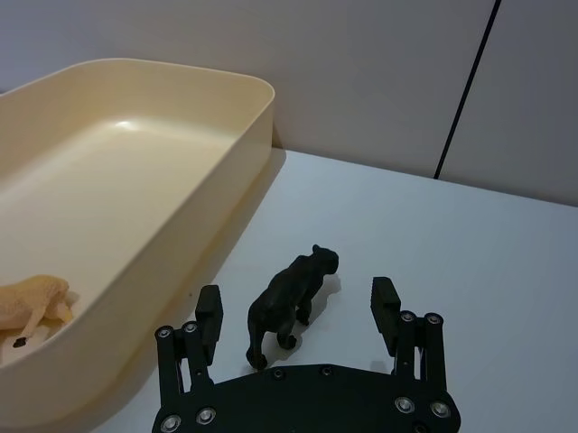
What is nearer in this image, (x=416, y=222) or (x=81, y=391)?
(x=81, y=391)

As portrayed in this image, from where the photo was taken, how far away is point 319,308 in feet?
0.892

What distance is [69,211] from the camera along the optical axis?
0.342m

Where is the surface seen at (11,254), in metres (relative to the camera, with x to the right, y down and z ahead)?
(-0.242, 0.033, 0.304)

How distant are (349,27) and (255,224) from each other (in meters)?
0.208

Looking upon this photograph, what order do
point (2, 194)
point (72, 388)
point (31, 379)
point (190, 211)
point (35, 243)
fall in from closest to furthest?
point (31, 379), point (72, 388), point (190, 211), point (35, 243), point (2, 194)

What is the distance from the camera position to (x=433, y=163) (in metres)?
0.398

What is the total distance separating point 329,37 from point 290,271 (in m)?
0.244

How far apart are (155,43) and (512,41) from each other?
0.364m

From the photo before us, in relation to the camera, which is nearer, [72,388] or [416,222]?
[72,388]

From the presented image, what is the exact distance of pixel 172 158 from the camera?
1.346 feet

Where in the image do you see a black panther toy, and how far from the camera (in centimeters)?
(290, 296), 21.7 centimeters

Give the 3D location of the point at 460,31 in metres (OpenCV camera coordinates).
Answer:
(0.151, -0.166, 0.313)

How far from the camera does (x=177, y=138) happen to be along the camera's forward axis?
439mm

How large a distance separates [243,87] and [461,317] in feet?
1.020

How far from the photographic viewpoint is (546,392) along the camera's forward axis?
0.231 metres

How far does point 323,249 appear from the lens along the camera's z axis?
0.852ft

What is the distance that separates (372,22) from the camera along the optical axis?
32.8 cm
